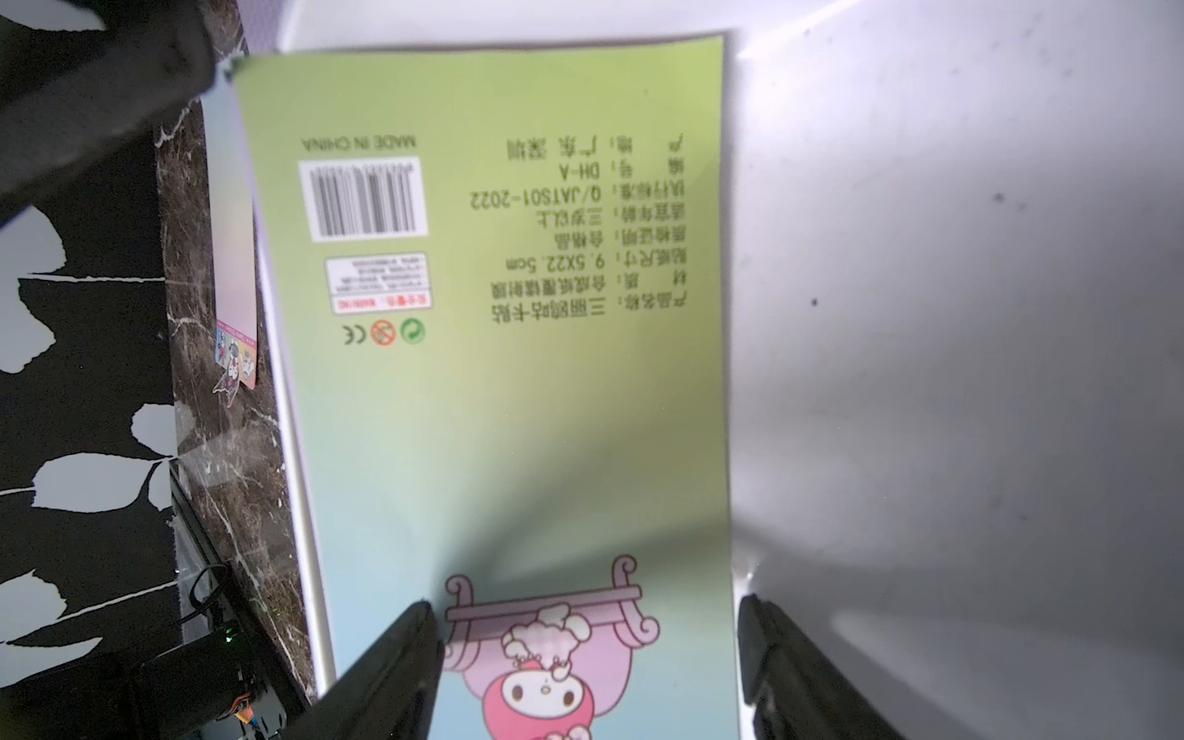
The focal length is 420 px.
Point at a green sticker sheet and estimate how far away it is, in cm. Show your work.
Position in the image: (487, 196)
Edges: (291, 398), (723, 388)
Size in the image = √((723 - 291)² + (398 - 388)²) = 432 px
Physical size ≈ 9.2 cm
Depth = focal length × physical size / size in the image = 420 × 9.2 / 432 = 8.9 cm
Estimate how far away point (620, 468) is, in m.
0.092
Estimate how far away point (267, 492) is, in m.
0.316
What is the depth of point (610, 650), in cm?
9.6
